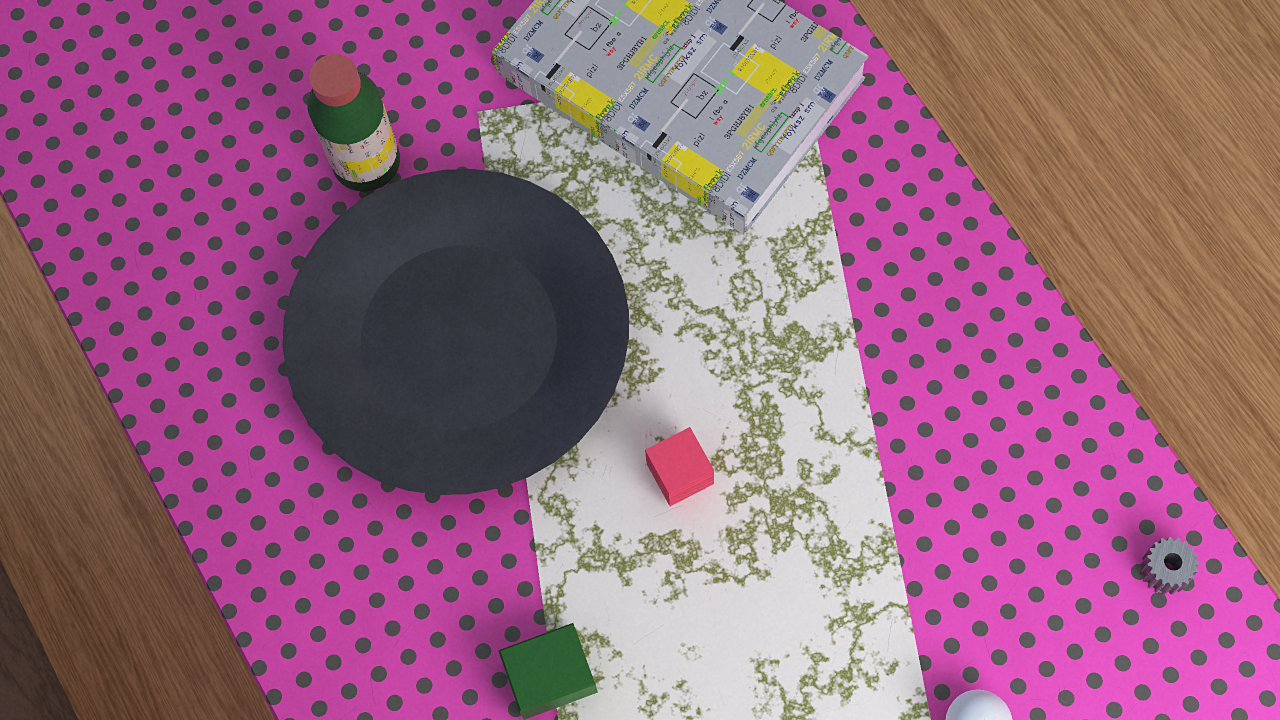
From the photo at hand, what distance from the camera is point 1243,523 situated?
195.9cm

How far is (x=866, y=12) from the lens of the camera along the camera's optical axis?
2.16 m

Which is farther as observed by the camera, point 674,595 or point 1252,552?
point 1252,552

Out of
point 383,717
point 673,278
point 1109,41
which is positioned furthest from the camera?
point 1109,41

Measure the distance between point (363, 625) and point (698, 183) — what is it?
14.09 inches

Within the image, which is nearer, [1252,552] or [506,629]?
[506,629]

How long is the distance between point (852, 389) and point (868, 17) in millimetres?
967

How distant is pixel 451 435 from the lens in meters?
1.28

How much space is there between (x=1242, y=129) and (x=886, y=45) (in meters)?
0.39

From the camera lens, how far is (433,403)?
128.5 cm

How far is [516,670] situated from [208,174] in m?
0.41

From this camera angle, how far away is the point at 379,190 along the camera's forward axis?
131.8 centimetres

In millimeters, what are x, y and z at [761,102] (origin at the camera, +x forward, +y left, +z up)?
(1318, -81, 171)

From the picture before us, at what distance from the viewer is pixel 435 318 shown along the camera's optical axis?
130.5 centimetres

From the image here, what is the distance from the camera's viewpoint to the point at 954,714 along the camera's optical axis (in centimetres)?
118.1

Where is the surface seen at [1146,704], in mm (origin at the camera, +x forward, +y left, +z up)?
(1211, -310, -211)

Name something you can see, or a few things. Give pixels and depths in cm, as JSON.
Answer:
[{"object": "gear", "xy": [1176, 559], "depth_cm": 122.6}, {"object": "bottle", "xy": [352, 124], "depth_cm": 125.7}]

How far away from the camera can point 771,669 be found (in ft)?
4.02
